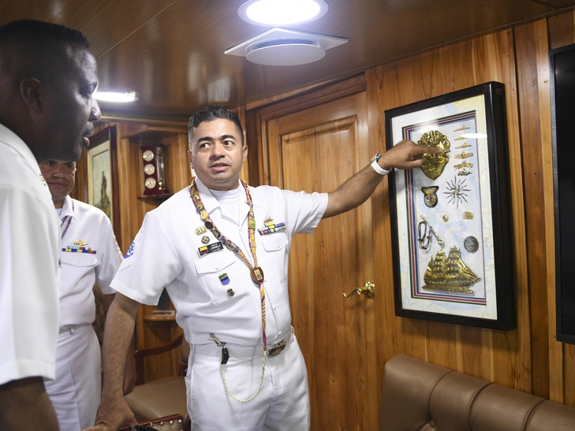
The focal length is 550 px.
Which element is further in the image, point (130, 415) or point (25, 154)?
point (130, 415)

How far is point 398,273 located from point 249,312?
2.17 ft

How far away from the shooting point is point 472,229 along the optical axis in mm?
2060

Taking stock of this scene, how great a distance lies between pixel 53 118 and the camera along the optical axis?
43.1 inches

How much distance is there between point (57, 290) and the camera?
3.20 ft

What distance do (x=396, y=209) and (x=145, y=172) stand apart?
2.19m

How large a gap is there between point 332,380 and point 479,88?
163 centimetres

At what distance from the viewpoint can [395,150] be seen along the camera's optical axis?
223cm

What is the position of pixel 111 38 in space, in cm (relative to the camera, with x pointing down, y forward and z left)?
(-63, 191, 62)

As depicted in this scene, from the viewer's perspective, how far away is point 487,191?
200 cm

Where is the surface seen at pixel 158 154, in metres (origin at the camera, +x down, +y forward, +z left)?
(-0.43, 3.82, 0.91)

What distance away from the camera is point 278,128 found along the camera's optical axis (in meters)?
3.16

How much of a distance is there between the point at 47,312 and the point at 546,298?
5.37 feet

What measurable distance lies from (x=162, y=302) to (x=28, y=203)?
10.2ft

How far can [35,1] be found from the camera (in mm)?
1573

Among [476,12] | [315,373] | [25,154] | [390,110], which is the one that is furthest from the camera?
[315,373]

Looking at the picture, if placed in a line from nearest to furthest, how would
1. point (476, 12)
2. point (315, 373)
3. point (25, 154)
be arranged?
point (25, 154)
point (476, 12)
point (315, 373)

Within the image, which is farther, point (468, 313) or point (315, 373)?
point (315, 373)

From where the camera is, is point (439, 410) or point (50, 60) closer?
point (50, 60)

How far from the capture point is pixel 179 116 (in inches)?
139

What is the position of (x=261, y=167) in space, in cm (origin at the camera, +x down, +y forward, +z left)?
(-29, 327, 16)

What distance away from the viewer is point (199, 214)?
7.46 ft

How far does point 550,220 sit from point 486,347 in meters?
0.54
